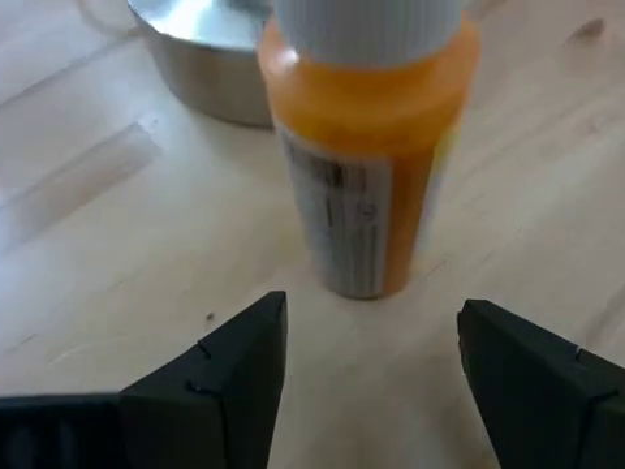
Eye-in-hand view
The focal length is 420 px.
[request] Is pixel [414, 103] located more distant from the camera compared to pixel [294, 411]?
Options: Yes | No
[reply] No
[request] Is pixel [175, 47] located more distant from the camera compared to pixel [419, 119]?
Options: Yes | No
[reply] Yes
[request] Is pixel [544, 358] located more distant from the camera compared to pixel [513, 246]?
Options: No | Yes
[reply] No
[request] For this image, determine the depth of pixel [229, 226].
Options: 29.6cm | 13.9cm | 135.1cm | 63.2cm
[reply] 13.9cm
